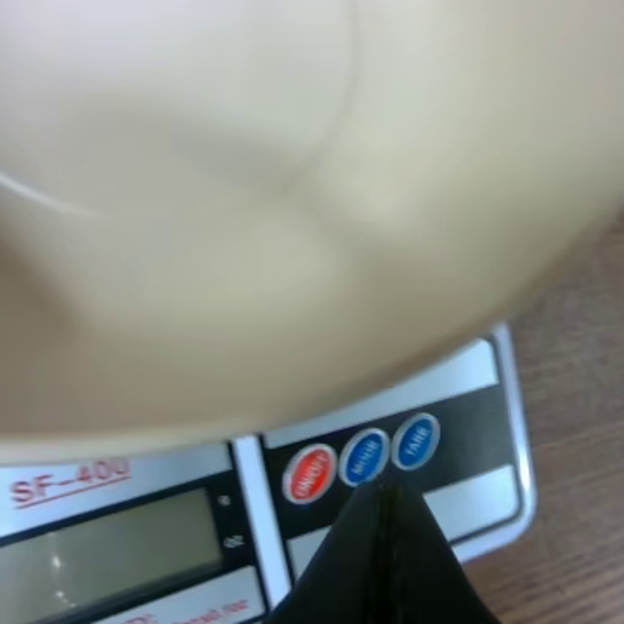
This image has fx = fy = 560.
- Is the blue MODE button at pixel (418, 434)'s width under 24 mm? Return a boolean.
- True
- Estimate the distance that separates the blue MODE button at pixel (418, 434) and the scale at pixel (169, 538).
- 64 mm.
